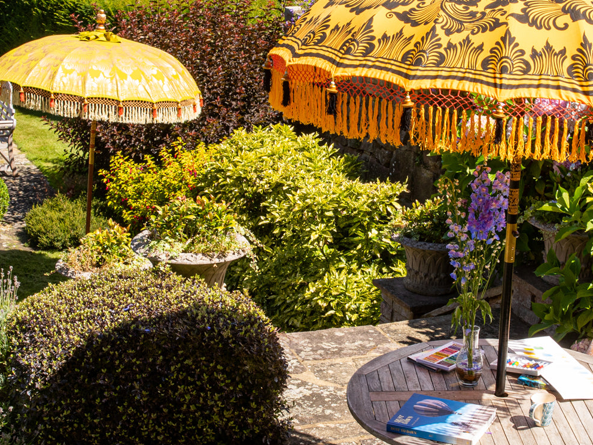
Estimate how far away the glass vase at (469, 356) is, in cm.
310.2
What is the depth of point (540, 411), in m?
2.807
